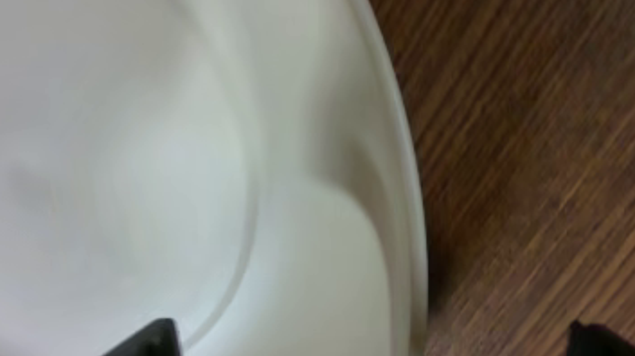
How much further away from here is the spot at pixel (8, 223) than the spot at pixel (380, 45) (millimeters)?
39
Farther one, the spot at pixel (346, 331) or the spot at pixel (376, 22)?
spot at pixel (346, 331)
How far away from the viewer does the spot at pixel (340, 231) sit (millimeters)?
131
Quick one: depth of the spot at pixel (218, 243) (millimeters)?
142
